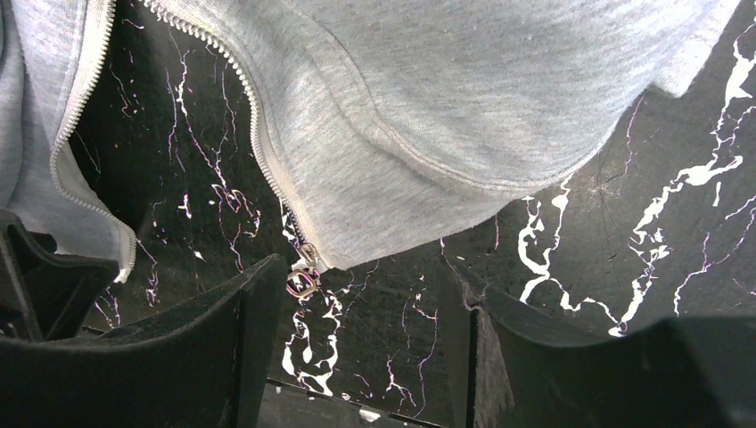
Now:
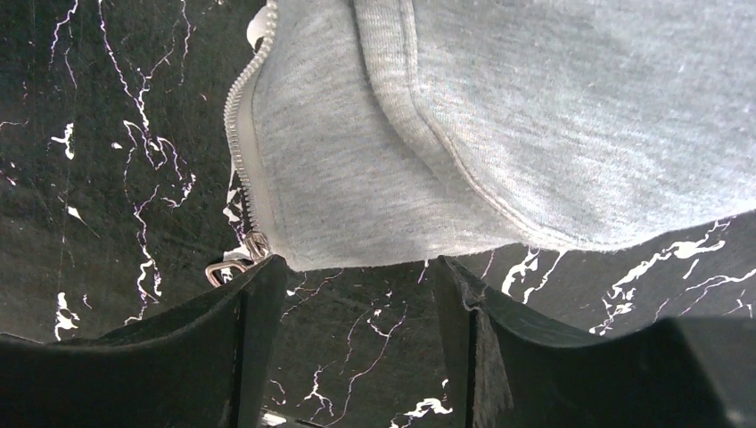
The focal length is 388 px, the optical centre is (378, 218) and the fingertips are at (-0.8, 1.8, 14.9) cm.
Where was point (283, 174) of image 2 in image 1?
[310, 194]
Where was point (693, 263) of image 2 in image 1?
[716, 187]
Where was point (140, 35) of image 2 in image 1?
[209, 127]
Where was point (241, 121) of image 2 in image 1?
[269, 163]
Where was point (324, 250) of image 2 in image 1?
[356, 247]
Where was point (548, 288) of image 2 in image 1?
[565, 245]
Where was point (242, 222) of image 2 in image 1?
[296, 239]
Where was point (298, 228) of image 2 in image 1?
[332, 234]
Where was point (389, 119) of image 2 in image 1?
[359, 132]
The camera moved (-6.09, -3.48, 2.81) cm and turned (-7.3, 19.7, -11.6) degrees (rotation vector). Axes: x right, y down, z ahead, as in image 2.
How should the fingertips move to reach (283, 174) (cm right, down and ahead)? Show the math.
In image 1: (310, 194)
Lens distortion: small
Without the rotation = (310, 194) rotated by (7.3, -19.7, 11.6) degrees = (168, 107)
Disparity in x = 168 - 283 = -115 px
Pixels from centre = 168 - 378 = -210 px
Depth = (focal length * move right - pixels from centre * move ahead) / disparity = (388 * (-6.09) - (-210) * 2.81) / (-115) = (-2362.92 - (-590.1)) / (-115) = -1772.82 / (-115) = 15.4 cm
Right of the camera = (x - centre x) * depth / focal length = (283 - 378) * 15.4 / 388 = -3.8 cm
Down from the camera = (y - centre y) * depth / focal length = (174 - 218) * 15.4 / 388 = -1.7 cm
From the fingertips = (right, down, depth) - fingertips = (-3.8, -1.7, 15.4) - (-0.8, 1.8, 14.9) = (-3.0, -3.5, 0.5) cm
Between the fingers? no
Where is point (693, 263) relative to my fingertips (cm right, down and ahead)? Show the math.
In image 1: (716, 187)
Lens distortion: small
Without the rotation = (716, 187) rotated by (7.3, -19.7, 11.6) degrees = (536, 192)
Disparity in x = 536 - 693 = -157 px
Pixels from centre = 536 - 378 = 158 px
Depth = (focal length * move right - pixels from centre * move ahead) / disparity = (388 * (-6.09) - 158 * 2.81) / (-157) = (-2362.92 - 443.98) / (-157) = -2806.9 / (-157) = 17.9 cm
Right of the camera ~ 14.7 cm
Down from the camera ~ 2.1 cm
From the fingertips = (right, down, depth) - fingertips = (14.7, 2.1, 17.9) - (-0.8, 1.8, 14.9) = (15.5, 0.3, 3.0) cm
Between the fingers? no
